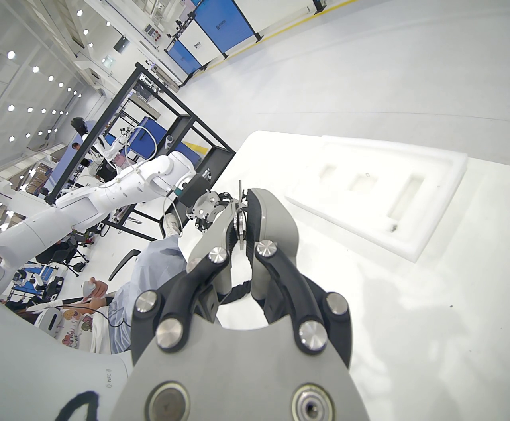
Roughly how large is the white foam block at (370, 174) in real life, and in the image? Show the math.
True span ≈ 30.6 cm
Edges: (318, 149), (445, 210)
Apparent span = √((445 - 318)² + (210 - 149)²) = 141 px
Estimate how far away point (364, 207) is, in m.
0.383
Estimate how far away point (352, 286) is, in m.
0.360
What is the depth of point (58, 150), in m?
4.703
